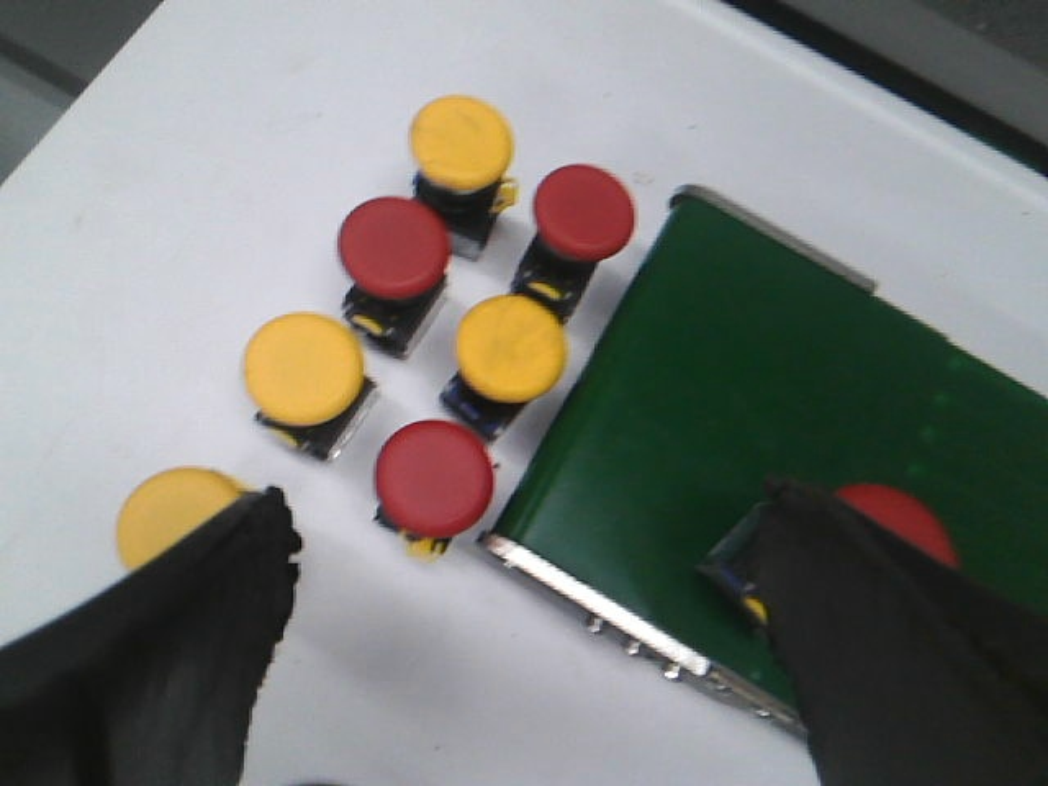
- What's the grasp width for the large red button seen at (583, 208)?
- About 3.6 centimeters.
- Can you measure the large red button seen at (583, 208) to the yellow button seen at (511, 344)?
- About 5.9 centimeters.
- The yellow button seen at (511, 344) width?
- About 3.7 centimeters.
